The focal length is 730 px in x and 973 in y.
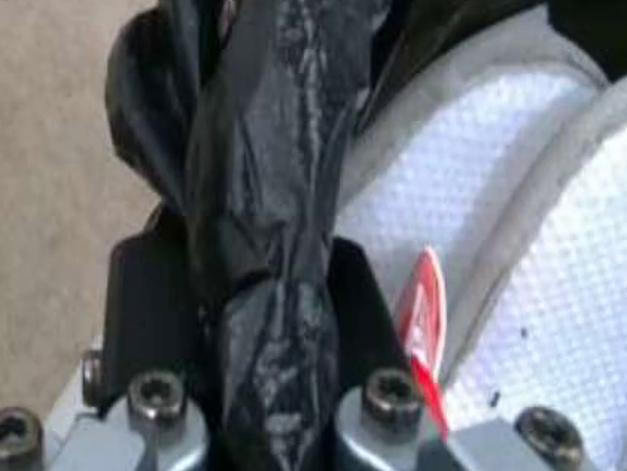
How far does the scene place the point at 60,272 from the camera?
71.4 cm

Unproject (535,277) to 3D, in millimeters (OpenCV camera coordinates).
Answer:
(57, 8, 207)

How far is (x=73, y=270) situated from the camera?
0.73m

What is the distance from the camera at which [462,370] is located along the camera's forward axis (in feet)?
0.69

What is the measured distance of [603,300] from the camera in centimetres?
21.7

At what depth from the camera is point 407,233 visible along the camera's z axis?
20.5cm

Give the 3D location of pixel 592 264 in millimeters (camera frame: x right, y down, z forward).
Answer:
(72, 6, 211)

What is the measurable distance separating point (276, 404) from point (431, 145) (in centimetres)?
12.0

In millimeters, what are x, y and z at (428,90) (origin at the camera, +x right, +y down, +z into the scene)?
(29, -28, 198)

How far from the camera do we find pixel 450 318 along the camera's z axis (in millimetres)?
211

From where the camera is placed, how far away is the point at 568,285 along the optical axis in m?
0.21

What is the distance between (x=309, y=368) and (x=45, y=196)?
28.32 inches

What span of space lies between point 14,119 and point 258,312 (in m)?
0.76

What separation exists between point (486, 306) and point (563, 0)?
6.4 cm

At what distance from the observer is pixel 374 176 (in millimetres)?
200

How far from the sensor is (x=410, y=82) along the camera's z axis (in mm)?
200
